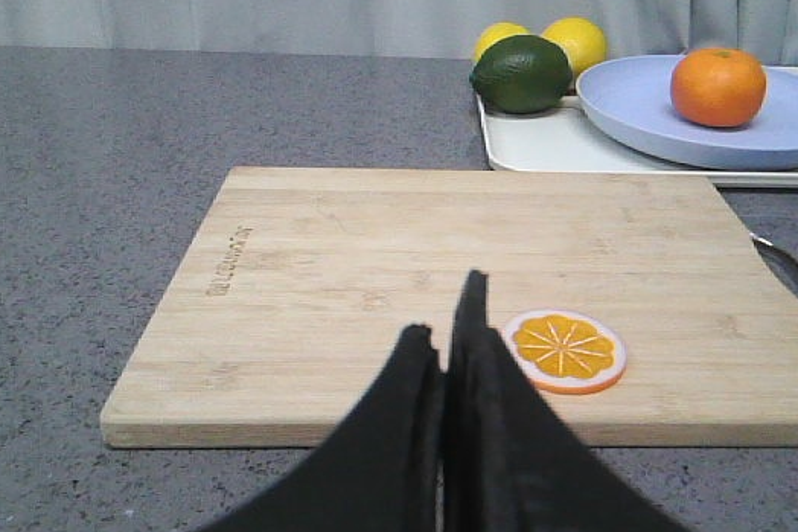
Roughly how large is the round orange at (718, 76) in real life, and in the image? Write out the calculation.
Actual span ~ 6.6 cm
Opposite edges: (715, 125), (721, 47)
Span in the image = sqrt((721 - 715)**2 + (125 - 47)**2) = 78 px
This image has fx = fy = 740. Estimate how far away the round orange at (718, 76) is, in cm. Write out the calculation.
Depth = focal length * actual span / span in the image = 740 * 6.6 / 78 = 62.6 cm
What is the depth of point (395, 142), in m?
0.605
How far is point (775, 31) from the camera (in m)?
0.822
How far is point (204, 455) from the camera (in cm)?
30.7
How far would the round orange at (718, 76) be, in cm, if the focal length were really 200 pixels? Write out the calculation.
Depth = focal length * actual span / span in the image = 200 * 6.6 / 78 = 16.9 cm
